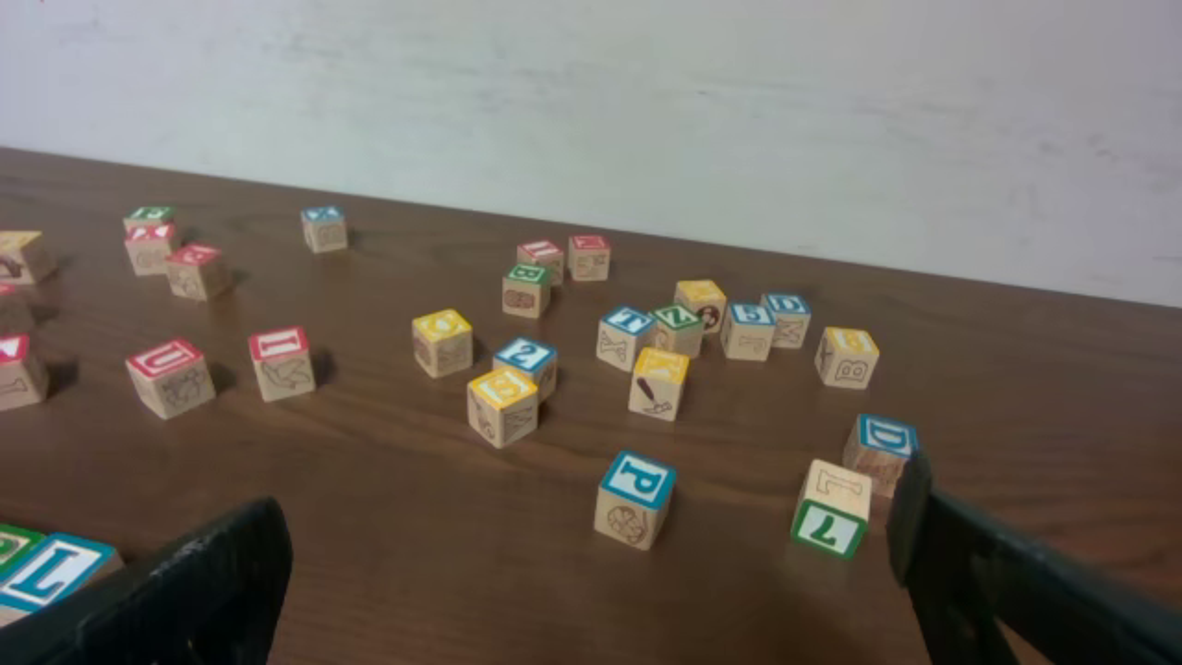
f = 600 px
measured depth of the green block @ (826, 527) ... 29 centimetres.
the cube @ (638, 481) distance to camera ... 29 centimetres.
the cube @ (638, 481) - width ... 3 centimetres.
